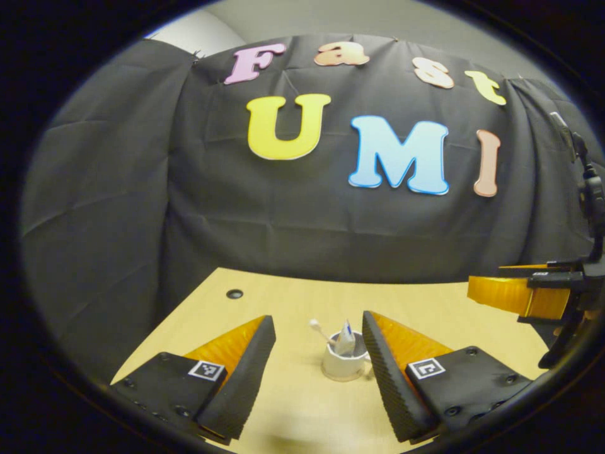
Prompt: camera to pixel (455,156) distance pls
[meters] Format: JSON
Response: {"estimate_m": 0.497}

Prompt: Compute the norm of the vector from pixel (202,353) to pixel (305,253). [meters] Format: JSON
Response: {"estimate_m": 0.588}

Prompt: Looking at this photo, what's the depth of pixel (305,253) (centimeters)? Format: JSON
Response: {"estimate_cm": 66.2}

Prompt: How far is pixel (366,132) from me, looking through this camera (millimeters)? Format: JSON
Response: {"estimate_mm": 525}

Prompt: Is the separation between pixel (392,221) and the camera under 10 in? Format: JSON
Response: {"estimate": false}

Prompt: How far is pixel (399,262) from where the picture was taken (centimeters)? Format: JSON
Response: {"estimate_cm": 63.2}

